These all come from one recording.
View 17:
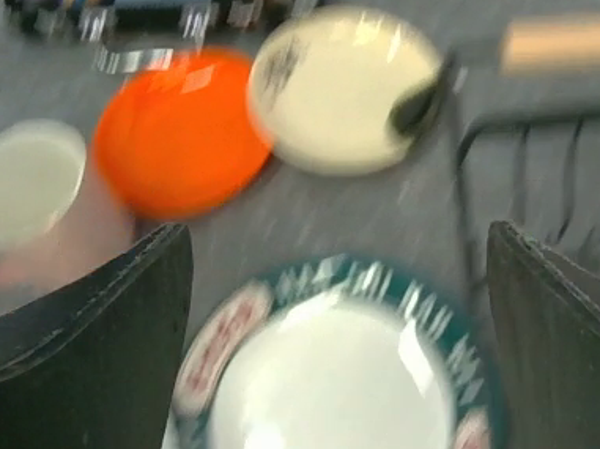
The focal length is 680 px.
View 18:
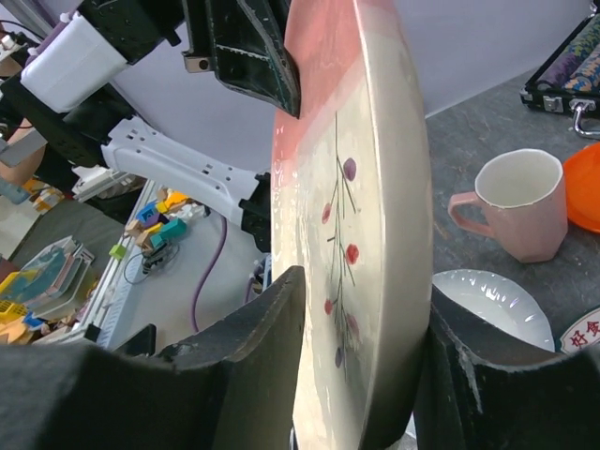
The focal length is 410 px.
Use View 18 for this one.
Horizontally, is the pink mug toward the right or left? Right
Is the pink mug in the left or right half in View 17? Left
